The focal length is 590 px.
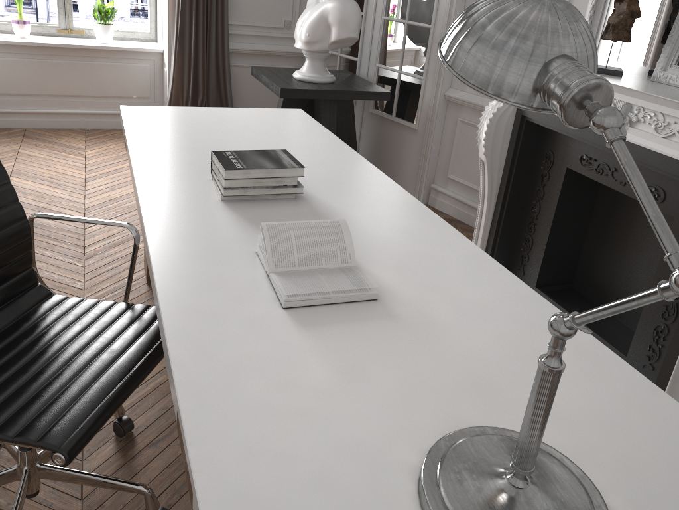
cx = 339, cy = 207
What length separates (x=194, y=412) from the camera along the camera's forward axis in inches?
37.7

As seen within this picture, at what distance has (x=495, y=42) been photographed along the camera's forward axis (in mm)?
739

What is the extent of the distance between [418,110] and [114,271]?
2.22 metres

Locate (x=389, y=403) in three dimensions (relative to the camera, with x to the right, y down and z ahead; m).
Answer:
(0.09, 0.34, 1.03)

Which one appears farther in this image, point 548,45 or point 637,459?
point 637,459

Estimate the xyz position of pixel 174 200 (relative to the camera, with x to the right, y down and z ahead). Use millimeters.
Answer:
(-500, -22, 1770)

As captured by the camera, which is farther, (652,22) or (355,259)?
(652,22)

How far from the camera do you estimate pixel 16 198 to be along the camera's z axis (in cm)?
155

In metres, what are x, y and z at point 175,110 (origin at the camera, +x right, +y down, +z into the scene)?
(-0.78, -0.46, 2.78)

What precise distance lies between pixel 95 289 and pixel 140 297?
8.4 inches

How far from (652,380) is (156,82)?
13.9ft

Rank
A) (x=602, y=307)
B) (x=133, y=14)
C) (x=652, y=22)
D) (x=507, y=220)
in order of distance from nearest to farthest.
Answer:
(x=602, y=307)
(x=652, y=22)
(x=507, y=220)
(x=133, y=14)

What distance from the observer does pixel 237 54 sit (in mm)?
4809

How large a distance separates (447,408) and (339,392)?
0.63ft

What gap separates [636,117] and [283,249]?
1.63 metres

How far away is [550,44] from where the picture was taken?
73 cm

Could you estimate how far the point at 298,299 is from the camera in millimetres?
1279

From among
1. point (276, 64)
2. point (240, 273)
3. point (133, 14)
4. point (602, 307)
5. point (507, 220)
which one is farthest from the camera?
point (133, 14)

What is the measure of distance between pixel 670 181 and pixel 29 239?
2.26 m

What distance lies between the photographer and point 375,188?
2.06 metres

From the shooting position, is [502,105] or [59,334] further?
[502,105]

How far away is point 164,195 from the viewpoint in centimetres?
180

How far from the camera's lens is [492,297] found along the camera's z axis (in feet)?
4.66
